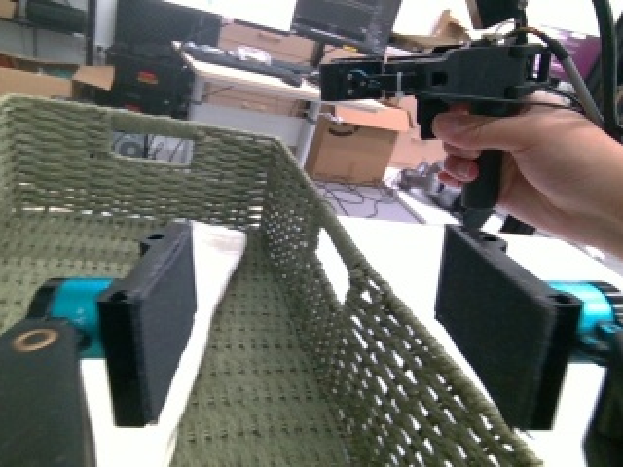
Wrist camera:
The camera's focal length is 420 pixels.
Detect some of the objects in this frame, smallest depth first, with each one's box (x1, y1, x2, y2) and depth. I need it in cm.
1. white cloth: [82, 222, 247, 467]; 40.4 cm
2. white desk: [181, 51, 385, 167]; 214.1 cm
3. brown cardboard box: [306, 105, 411, 185]; 260.1 cm

